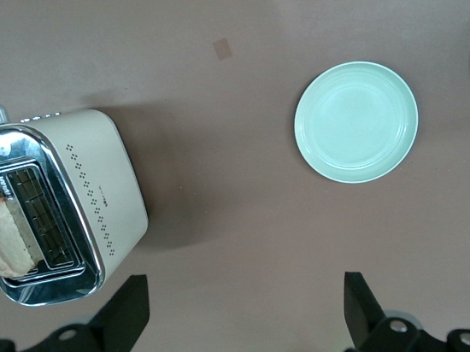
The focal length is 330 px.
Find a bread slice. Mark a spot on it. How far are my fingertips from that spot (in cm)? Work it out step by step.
Where the fingertips would meet: pixel (248, 280), depth ≈ 16.4 cm
Bread slice: pixel (16, 250), depth ≈ 41.4 cm
Forward = object depth - fingertip depth = 41.4 - 16.4 = 25.0 cm
Right of the fingertips ≈ -30.8 cm
Down from the fingertips ≈ 5.8 cm
Straight-line distance = sqrt(forward^2 + right^2 + down^2) = sqrt(25.0^2 + (-30.8)^2 + 5.8^2) = 40.1 cm
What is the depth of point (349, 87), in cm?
53.4
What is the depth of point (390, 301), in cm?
64.4
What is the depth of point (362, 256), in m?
0.621
